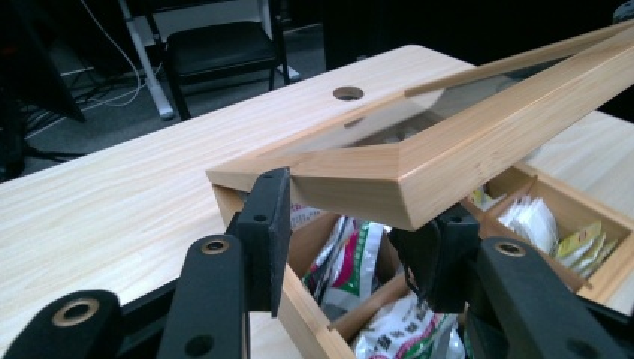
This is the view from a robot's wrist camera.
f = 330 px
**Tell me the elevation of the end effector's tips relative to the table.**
Approx. 17.0 cm.

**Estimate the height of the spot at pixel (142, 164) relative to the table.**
Approx. 0.0 cm.

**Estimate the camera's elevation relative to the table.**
Approx. 25.2 cm.

